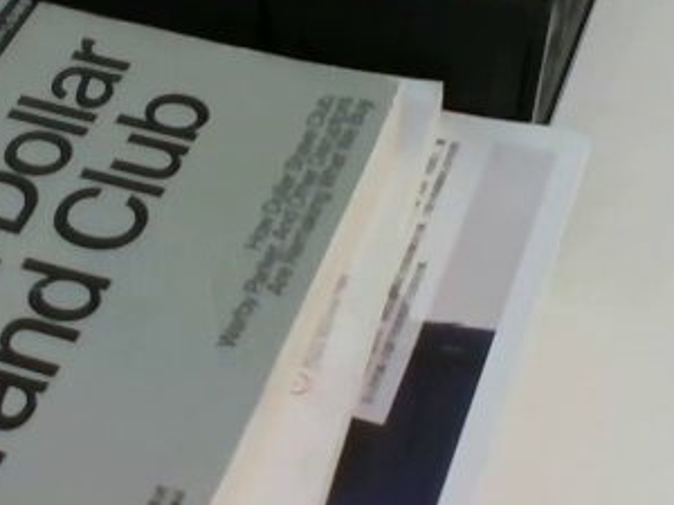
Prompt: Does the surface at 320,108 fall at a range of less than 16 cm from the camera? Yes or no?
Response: No

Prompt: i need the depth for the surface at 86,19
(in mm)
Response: Estimated at 382 mm.

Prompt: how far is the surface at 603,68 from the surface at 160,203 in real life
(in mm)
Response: Straight line: 223 mm.

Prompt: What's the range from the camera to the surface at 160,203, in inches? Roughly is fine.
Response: Looks like 13 in.

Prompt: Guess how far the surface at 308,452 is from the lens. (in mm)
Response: I'd estimate 317 mm.

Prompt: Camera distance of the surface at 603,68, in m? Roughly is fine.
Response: About 0.50 m from the camera.

